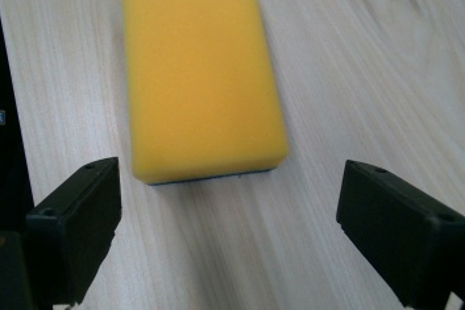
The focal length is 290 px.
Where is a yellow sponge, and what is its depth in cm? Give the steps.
Location: (208, 128)
Endpoints: (129, 89), (273, 80)
Apparent size = sqrt((273 - 129)^2 + (89 - 80)^2) = 144 px
Actual size ≈ 6.8 cm
Distance from the camera = focal length * actual size / apparent size = 290 * 6.8 / 144 = 13.7 cm
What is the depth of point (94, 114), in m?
0.17
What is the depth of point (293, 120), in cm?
16.3
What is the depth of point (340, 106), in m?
0.16
